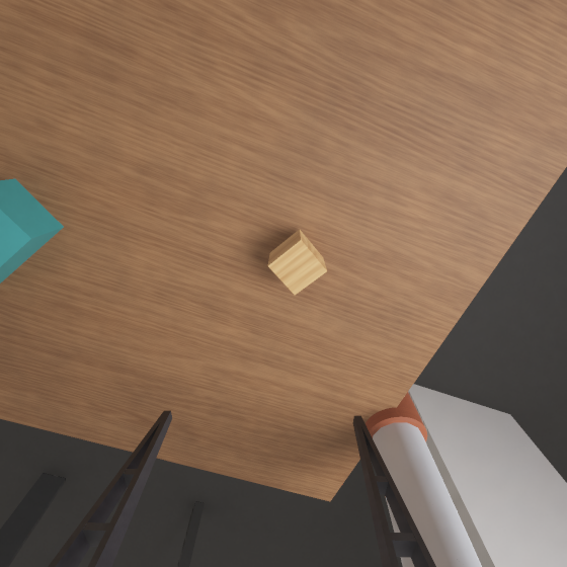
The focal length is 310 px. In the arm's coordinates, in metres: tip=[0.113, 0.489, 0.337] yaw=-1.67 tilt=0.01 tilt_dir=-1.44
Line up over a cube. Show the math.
Cube: at (297, 262)
Going straight down, the gripper lands at: (279, 244)
Gap right in the image ≈ 0.020 m
Gap up in the image ≈ -0.006 m
Image right, in the arm's axes = (cos(yaw), sin(yaw)) = (cos(-1.67), sin(-1.67)) = (-0.099, -0.995)
Image up, in the arm's axes = (-sin(yaw), cos(yaw)) = (0.995, -0.099)
Move = gap right · image right + gap up · image up = 0.020 · (-0.099, -0.995) + (-0.006) · (0.995, -0.099) = (-0.008, -0.019) m
Target = tip + move = (0.113, 0.489) + (-0.008, -0.019) = (0.105, 0.470) m
Distance to move = √((-0.008)² + (-0.019)²) = 0.021 m
Lined up before moving (within 0.02 m)? 0.021 ≥ 0.02, so no
